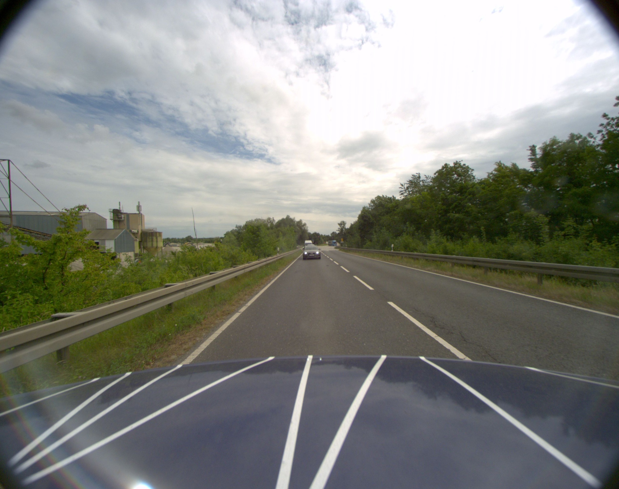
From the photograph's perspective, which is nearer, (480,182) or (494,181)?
(494,181)

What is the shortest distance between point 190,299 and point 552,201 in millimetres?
21578

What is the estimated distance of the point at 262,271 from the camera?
12185mm

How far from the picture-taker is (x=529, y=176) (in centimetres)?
1769

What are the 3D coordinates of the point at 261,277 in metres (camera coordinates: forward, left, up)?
(9.92, 2.23, -1.40)

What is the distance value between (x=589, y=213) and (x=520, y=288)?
11264 millimetres

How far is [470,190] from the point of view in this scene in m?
21.6

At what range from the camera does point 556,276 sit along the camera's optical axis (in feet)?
18.9

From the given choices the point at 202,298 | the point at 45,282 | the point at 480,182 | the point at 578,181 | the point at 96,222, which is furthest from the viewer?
the point at 96,222

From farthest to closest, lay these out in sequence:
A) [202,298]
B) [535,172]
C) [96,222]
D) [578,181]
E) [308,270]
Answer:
[96,222]
[535,172]
[578,181]
[308,270]
[202,298]

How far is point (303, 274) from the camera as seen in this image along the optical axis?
12.1 metres

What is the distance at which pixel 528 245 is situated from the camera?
30.9 feet

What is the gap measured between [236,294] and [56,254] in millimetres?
3923

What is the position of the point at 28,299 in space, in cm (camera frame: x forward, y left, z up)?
(377, 490, -91)

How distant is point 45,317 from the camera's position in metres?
3.58

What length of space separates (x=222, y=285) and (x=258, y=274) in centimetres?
422

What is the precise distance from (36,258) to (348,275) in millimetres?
9872

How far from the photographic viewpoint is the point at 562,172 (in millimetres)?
13967

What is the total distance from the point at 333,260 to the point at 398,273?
10096 mm

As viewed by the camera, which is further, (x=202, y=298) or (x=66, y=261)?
(x=202, y=298)

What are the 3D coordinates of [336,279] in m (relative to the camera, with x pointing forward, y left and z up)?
(9.96, -1.18, -1.50)

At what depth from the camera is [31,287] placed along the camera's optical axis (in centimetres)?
398

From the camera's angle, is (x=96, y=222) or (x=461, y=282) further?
(x=96, y=222)
